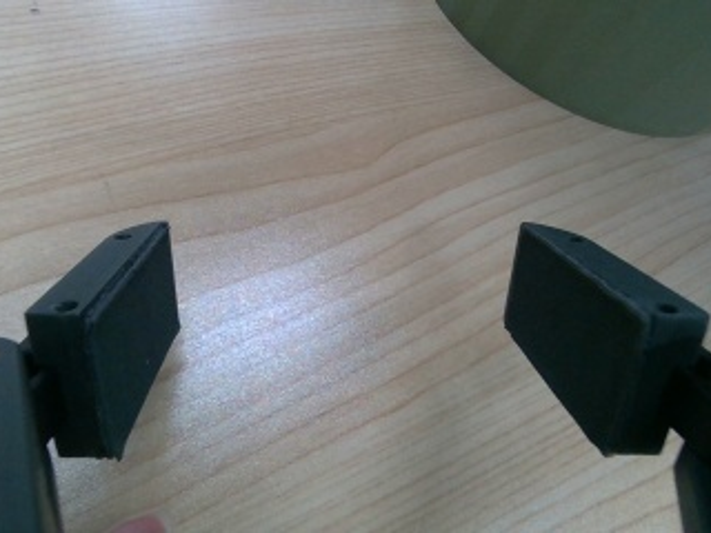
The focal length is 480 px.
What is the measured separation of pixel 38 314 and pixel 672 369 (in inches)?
3.60

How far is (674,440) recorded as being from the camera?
13.4 cm

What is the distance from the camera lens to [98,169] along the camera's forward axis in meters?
0.124

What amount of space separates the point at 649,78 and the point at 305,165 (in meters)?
0.123

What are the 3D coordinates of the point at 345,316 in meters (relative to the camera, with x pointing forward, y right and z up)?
(0.126, -0.003, -0.013)

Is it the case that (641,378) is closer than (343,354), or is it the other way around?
(641,378)

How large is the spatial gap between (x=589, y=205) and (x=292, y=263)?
10.7 centimetres

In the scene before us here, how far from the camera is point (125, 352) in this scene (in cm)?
7.5

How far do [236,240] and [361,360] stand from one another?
0.148ft

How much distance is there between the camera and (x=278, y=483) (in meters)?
0.104

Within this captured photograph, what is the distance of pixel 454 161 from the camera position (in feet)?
0.531

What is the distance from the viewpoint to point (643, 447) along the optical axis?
0.080 metres

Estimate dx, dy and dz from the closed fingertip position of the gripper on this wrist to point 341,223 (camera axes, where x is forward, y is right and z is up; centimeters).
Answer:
(3.1, 0.0, 0.8)

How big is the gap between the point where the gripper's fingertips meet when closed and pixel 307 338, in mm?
27

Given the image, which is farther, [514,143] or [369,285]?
[514,143]

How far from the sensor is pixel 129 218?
12.1cm

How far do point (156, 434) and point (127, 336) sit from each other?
0.036 m

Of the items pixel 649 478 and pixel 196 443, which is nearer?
pixel 196 443

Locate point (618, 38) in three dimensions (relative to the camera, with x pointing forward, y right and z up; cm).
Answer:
(16.3, 8.5, 7.4)

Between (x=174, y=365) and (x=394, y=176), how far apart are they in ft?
0.282

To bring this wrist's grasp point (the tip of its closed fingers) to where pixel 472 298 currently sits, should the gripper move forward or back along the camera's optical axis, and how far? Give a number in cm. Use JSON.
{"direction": "forward", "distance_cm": 3.2}

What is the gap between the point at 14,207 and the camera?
0.113 m

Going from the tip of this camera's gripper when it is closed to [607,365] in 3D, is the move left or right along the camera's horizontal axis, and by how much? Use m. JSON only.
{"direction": "right", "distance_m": 0.044}

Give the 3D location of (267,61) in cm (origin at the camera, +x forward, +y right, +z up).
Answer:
(15.9, -3.0, 6.9)

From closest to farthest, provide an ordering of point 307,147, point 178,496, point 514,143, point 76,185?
point 178,496 → point 76,185 → point 307,147 → point 514,143

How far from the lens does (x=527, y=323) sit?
0.101 m

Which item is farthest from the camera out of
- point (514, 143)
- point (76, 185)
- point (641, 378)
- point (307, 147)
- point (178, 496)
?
point (514, 143)
